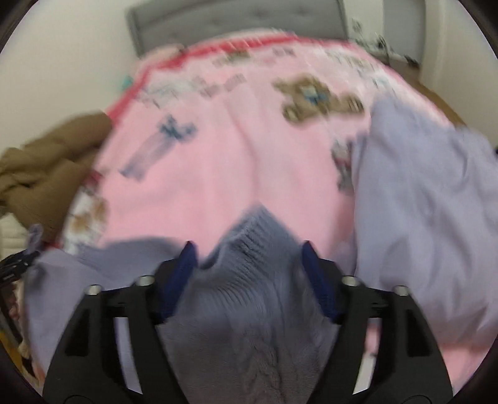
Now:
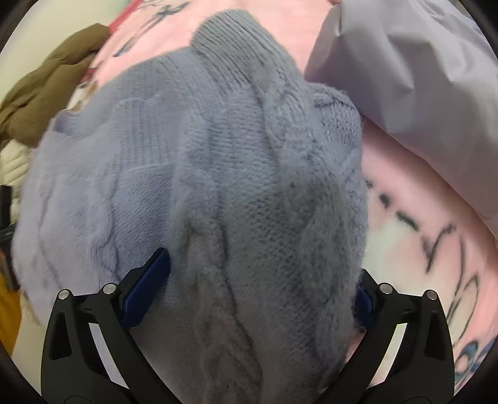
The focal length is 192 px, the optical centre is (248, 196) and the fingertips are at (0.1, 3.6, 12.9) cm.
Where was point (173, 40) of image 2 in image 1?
[187, 193]
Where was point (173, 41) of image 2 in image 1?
[187, 194]
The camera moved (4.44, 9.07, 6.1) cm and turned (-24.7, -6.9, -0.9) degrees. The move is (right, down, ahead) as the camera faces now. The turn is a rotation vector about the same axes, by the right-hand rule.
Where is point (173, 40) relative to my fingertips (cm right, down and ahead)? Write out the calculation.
Same point in image 1: (187, 193)
Lens distortion: too large to triangulate
Depth by eye ≈ 17.7 cm
Right of the camera ≈ -10.0 cm
Down from the camera ≈ -20.9 cm
From the fingertips = (right, down, depth) − fingertips = (-10.0, -20.9, 17.7) − (0.1, 3.6, 12.9) = (-10.1, -24.5, 4.8) cm
Between the fingers? no
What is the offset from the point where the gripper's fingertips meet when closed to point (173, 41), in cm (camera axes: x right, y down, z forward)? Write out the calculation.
Same point in image 1: (187, 194)
Lens distortion: too large to triangulate
Depth by eye ≈ 17.6 cm
Right of the camera ≈ -9.9 cm
Down from the camera ≈ -20.7 cm
From the fingertips = (right, down, depth) − fingertips = (-9.9, -20.7, 17.6) − (0.1, 3.6, 12.9) = (-10.0, -24.3, 4.7) cm
Between the fingers? no
